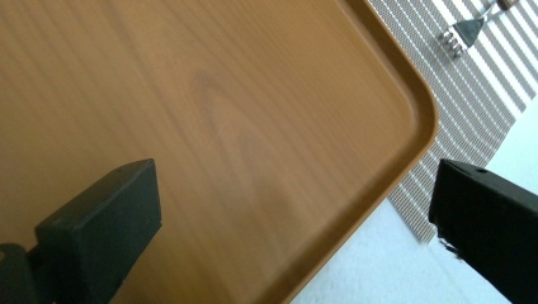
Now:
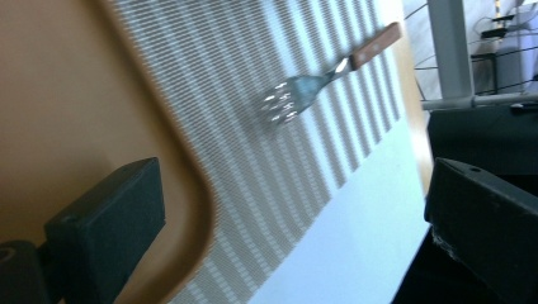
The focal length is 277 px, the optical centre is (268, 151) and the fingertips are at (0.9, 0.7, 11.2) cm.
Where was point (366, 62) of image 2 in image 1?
[514, 4]
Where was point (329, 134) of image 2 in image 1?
[497, 66]
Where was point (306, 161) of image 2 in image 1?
[482, 87]
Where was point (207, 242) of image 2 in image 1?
[434, 128]
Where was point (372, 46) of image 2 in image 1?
out of view
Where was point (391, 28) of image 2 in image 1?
out of view
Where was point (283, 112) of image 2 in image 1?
[453, 50]
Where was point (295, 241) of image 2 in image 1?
[493, 149]
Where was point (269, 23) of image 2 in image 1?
out of view
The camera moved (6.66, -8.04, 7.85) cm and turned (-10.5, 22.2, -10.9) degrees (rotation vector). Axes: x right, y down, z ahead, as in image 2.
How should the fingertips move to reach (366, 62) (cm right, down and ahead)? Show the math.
Match in image 1: (514, 4)
Lens distortion: small
Without the rotation = (514, 4) rotated by (10.5, -22.2, 10.9) degrees = (401, 12)
Disparity in y = 12 − 62 = -50 px
Pixels from centre = 12 − 151 = -139 px
Depth = (focal length × move down − pixels from centre × move ahead) / disparity = (277 × (-8.04) − (-139) × 7.85) / (-50) = (-2227.08 − (-1091.15)) / (-50) = -1135.93 / (-50) = 22.7 cm
Right of the camera = (x − centre x) × depth / focal length = (366 − 268) × 22.7 / 277 = 8.0 cm
Down from the camera = (y − centre y) × depth / focal length = (62 − 151) × 22.7 / 277 = -7.3 cm
Offset = (right, down, depth) − fingertips = (8.0, -7.3, 22.7) − (0.9, 0.7, 11.2) = (7.1, -8.0, 11.5) cm
Between the fingers? no
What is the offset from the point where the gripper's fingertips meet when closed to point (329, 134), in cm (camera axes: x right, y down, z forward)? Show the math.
Match in image 1: (497, 66)
Lens distortion: small
Without the rotation = (497, 66) rotated by (10.5, -22.2, 10.9) degrees = (376, 61)
Disparity in y = 61 − 134 = -73 px
Pixels from centre = 61 − 151 = -90 px
Depth = (focal length × move down − pixels from centre × move ahead) / disparity = (277 × (-8.04) − (-90) × 7.85) / (-73) = (-2227.08 − (-706.5)) / (-73) = -1520.58 / (-73) = 20.8 cm
Right of the camera = (x − centre x) × depth / focal length = (329 − 268) × 20.8 / 277 = 4.6 cm
Down from the camera = (y − centre y) × depth / focal length = (134 − 151) × 20.8 / 277 = -1.3 cm
Offset = (right, down, depth) − fingertips = (4.6, -1.3, 20.8) − (0.9, 0.7, 11.2) = (3.7, -2.0, 9.6) cm
Between the fingers? no
